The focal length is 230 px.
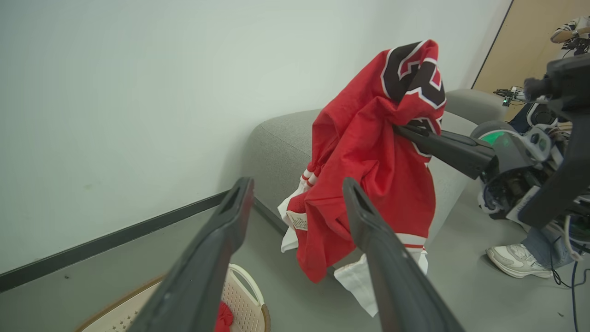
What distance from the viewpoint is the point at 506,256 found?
721mm

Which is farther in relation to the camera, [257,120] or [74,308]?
[257,120]

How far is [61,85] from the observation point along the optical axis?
1.202 feet

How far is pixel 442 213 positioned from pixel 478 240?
559mm

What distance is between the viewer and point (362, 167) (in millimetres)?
208

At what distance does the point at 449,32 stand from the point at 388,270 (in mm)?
1940

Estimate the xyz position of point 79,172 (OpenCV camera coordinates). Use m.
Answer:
(-0.466, -0.009, 0.450)

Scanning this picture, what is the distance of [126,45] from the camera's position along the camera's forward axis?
406 mm

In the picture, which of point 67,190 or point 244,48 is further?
point 244,48

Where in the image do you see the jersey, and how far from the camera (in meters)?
[369, 151], 0.212 meters

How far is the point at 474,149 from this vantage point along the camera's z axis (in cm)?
19.0

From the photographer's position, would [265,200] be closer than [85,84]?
No

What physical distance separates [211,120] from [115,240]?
1.345ft

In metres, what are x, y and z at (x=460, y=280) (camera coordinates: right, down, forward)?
(0.522, 0.329, 0.681)

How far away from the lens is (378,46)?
3.204 feet

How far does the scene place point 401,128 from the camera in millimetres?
206

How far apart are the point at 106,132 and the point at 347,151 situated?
520 mm

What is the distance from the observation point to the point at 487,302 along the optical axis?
62.2 centimetres
